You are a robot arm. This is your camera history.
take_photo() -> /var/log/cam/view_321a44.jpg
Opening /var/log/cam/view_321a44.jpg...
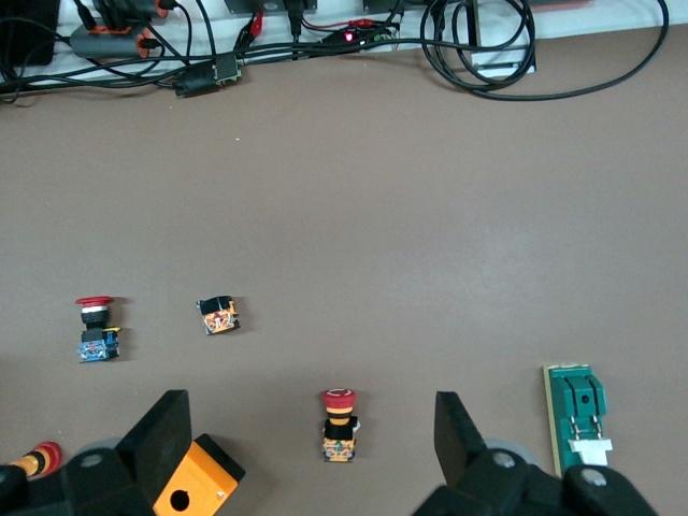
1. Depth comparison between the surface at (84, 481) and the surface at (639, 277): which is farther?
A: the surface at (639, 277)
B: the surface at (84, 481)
A: the surface at (639, 277)
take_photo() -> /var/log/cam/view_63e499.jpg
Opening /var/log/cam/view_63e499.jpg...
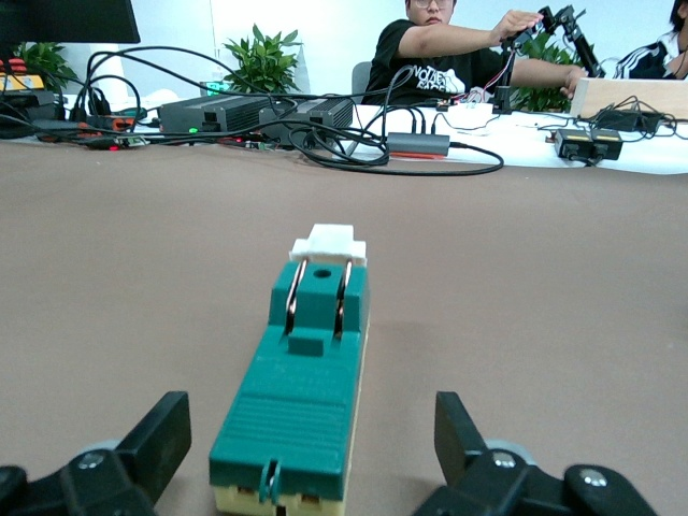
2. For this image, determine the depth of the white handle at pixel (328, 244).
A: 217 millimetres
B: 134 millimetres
A: 217 millimetres
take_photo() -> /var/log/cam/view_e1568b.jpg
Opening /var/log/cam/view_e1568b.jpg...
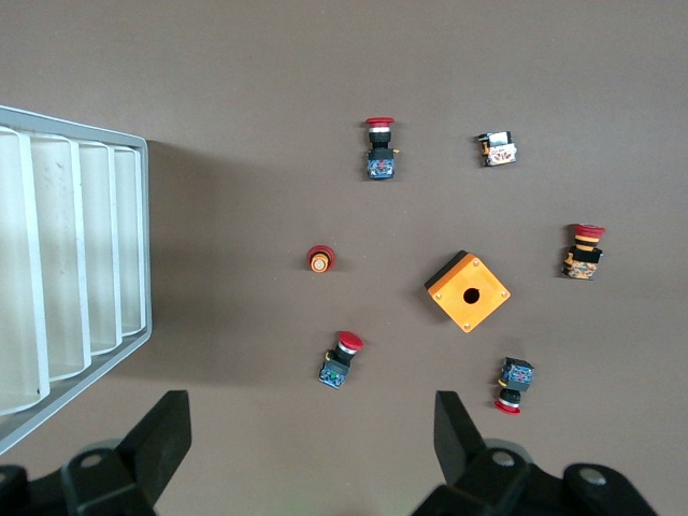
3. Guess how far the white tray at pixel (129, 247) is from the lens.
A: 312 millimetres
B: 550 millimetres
B: 550 millimetres
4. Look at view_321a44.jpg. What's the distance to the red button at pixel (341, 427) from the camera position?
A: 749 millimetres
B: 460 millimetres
B: 460 millimetres
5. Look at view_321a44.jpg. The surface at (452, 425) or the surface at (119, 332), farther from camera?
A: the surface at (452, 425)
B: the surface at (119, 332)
B: the surface at (119, 332)
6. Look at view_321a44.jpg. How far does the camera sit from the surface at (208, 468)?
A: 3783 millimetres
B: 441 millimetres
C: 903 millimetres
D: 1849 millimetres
B: 441 millimetres
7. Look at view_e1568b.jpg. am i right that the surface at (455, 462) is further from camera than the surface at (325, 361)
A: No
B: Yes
A: No
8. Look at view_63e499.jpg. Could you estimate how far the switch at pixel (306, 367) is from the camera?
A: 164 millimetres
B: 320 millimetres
A: 164 millimetres
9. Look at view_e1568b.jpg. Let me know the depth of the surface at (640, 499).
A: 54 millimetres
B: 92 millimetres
B: 92 millimetres
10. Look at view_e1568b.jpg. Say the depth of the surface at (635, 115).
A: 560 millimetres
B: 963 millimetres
A: 560 millimetres
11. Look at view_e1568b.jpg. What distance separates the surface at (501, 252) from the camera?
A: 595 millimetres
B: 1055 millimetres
A: 595 millimetres
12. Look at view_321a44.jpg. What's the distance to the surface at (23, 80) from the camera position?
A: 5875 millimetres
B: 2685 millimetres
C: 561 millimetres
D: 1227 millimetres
C: 561 millimetres
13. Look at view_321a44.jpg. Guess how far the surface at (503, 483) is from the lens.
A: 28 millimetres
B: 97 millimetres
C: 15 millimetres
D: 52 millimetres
B: 97 millimetres
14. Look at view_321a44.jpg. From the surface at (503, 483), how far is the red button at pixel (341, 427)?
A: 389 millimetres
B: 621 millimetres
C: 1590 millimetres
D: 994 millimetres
A: 389 millimetres
